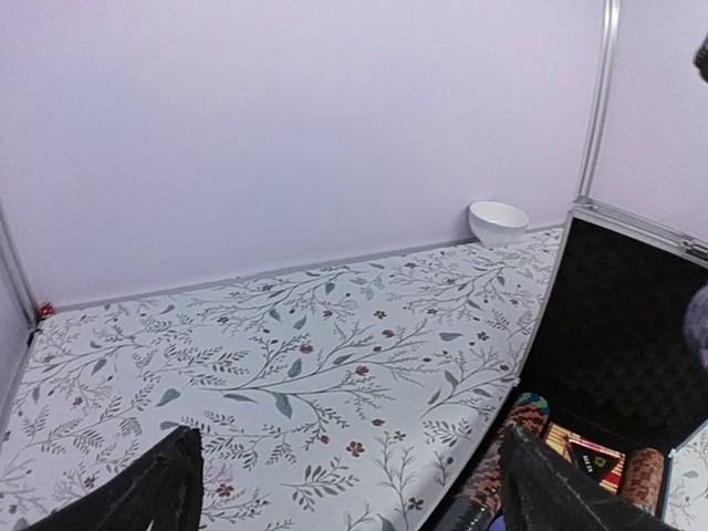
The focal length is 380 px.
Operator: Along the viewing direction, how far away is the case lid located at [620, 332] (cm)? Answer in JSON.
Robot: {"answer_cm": 25.3}
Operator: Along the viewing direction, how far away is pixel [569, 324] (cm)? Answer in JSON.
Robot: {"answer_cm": 28.5}
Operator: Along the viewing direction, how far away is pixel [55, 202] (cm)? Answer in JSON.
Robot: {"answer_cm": 43.2}
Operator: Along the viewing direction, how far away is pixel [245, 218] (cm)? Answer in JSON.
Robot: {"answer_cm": 56.4}
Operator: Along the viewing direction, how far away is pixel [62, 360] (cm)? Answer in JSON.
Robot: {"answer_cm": 38.5}
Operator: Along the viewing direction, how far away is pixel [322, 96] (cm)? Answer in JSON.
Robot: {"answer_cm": 51.7}
